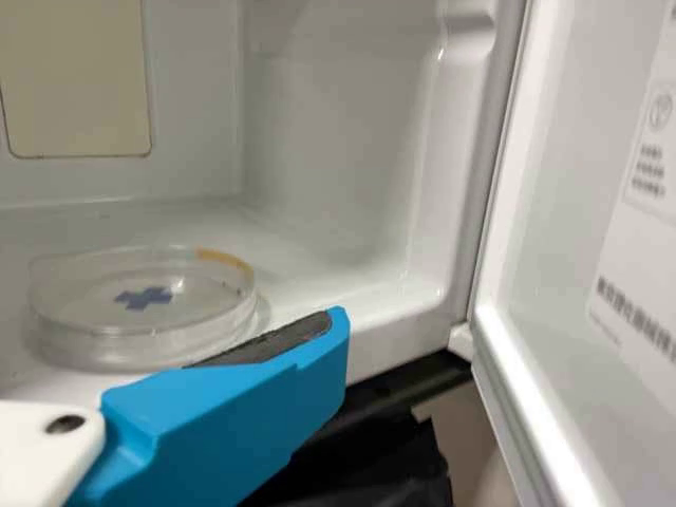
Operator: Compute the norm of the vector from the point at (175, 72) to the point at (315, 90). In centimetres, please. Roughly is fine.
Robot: 12 centimetres
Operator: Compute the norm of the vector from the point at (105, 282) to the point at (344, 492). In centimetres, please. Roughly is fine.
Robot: 16 centimetres
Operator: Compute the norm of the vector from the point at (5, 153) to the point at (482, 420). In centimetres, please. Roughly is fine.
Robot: 36 centimetres
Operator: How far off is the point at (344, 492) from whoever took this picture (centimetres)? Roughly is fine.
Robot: 23 centimetres
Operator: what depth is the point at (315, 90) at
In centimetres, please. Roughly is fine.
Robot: 33 centimetres
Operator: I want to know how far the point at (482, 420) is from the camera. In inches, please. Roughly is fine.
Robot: 11 inches
